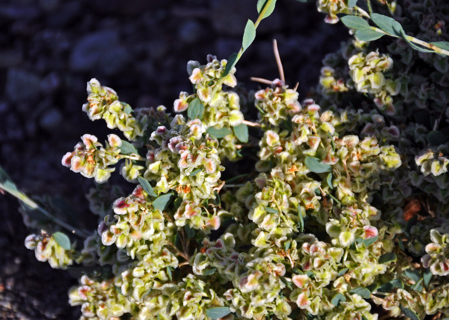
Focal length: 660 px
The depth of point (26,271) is 32.3 cm.
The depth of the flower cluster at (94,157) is 24.6 cm.
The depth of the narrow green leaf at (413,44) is 24.7 cm.
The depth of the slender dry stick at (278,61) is 28.2 cm.
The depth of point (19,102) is 42.1 cm.
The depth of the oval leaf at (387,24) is 24.6 cm.
